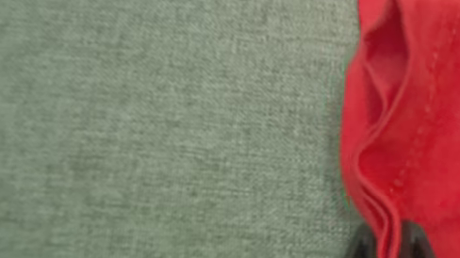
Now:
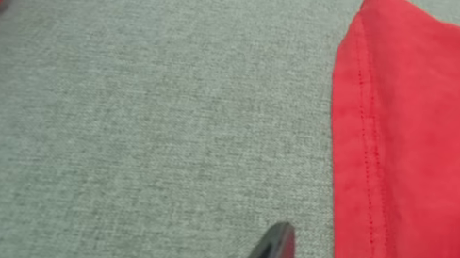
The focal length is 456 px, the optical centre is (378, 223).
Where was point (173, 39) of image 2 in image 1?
out of view
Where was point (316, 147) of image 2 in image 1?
out of view
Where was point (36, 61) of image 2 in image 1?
out of view
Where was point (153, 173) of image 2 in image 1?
out of view
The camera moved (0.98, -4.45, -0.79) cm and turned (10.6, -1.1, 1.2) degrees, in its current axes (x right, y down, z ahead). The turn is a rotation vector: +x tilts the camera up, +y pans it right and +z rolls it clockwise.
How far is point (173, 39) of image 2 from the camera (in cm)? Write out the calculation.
Match in image 1: out of view, so can't triangulate
Estimated depth ≈ 19.7 cm
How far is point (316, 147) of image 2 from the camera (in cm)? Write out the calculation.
Match in image 1: out of view, so can't triangulate
Estimated depth ≈ 16.7 cm
